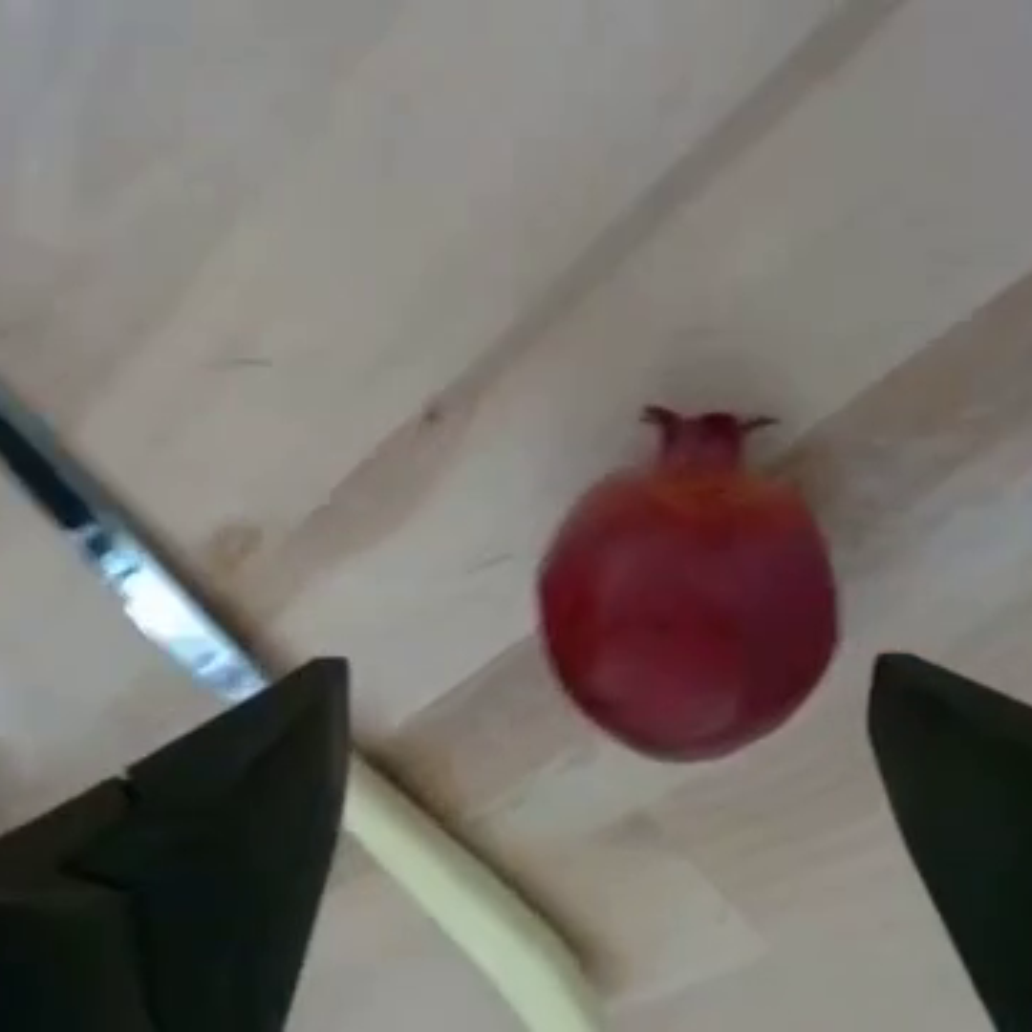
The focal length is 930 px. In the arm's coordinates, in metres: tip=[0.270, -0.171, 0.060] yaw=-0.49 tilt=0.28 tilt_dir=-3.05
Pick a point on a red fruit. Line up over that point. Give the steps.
Red fruit: pixel (689, 591)
Spot straight below the gripper: (646, 531)
Error right in the picture ≈ 0.007 m
Error up in the picture ≈ -0.007 m
Picture right, in the arm's axes = (cos(yaw), sin(yaw)) = (cos(-0.49), sin(-0.49)) = (0.882, -0.471)
Picture up, in the arm's axes = (-sin(yaw), cos(yaw)) = (0.471, 0.882)
Move = error right × picture right + error up × picture up = 0.007 × (0.882, -0.471) + (-0.007) × (0.471, 0.882) = (0.003, -0.009) m
New position = tip + move = (0.270, -0.171) + (0.003, -0.009) = (0.273, -0.180) m
Length of the move = √(0.003² + (-0.009)²) = 0.009 m
Lined up already (within 0.02 m)? 0.009 < 0.02, so yes
